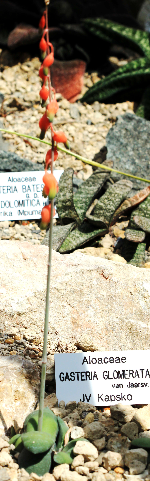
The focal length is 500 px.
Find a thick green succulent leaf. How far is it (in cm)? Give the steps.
Position in the image: (66, 198)
Edge pixels: (66, 169), (66, 223)
Size in the image = 223 - 169 = 54 px
Physical size ~ 6.8 cm
Depth = focal length * physical size / size in the image = 500 * 6.8 / 54 = 63.0 cm
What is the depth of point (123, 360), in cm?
44.6
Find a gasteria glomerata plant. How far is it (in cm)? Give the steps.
Position in the image: (43, 421)
Edge pixels: (40, 474), (46, 0)
Size in the image = sqrt((46 - 40)**2 + (474 - 0)**2) = 474 px
Physical size ~ 34.0 cm
Depth = focal length * physical size / size in the image = 500 * 34.0 / 474 = 35.9 cm
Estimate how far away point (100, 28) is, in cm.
89.3
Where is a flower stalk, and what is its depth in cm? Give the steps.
Position in the image: (46, 179)
Edge pixels: (40, 430), (46, 0)
Size in the image = sqrt((46 - 40)**2 + (430 - 0)**2) = 430 px
Physical size ~ 28.6 cm
Depth = focal length * physical size / size in the image = 500 * 28.6 / 430 = 33.3 cm
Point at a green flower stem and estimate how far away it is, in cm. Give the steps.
Position in the image: (49, 267)
Edge pixels: (40, 428), (46, 4)
Size in the image = sqrt((46 - 40)**2 + (428 - 4)**2) = 424 px
Physical size ~ 30.3 cm
Depth = focal length * physical size / size in the image = 500 * 30.3 / 424 = 35.7 cm
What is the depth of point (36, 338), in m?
0.478
